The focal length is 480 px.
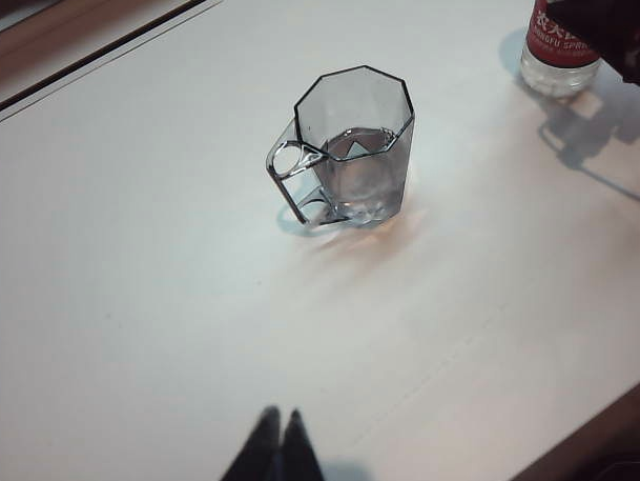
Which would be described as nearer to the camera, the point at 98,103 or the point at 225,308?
the point at 225,308

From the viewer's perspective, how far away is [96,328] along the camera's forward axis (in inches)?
15.40

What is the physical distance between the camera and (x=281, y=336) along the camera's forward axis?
0.36m

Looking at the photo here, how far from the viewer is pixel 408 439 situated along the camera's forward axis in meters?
0.31

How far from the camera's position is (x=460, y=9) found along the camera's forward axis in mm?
484

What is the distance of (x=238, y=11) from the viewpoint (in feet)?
1.78

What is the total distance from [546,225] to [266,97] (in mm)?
285

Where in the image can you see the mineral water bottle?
[557,47]

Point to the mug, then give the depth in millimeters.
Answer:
(355, 141), 389 millimeters

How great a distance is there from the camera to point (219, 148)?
45.5 centimetres

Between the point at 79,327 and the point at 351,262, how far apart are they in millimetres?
227

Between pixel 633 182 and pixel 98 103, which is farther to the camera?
pixel 98 103

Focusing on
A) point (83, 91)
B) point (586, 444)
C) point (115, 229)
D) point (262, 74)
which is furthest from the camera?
point (83, 91)

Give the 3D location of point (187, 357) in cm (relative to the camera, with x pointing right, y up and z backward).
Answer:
(-10.1, -8.9, -36.6)

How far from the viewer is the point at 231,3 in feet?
1.81

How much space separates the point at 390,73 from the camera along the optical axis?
0.46 metres

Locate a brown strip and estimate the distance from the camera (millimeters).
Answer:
(79, 36), 570 millimeters

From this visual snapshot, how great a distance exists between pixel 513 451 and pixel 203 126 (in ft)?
1.25

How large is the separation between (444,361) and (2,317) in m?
0.36

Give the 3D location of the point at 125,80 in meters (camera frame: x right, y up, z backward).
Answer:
(-0.210, 0.173, -0.522)
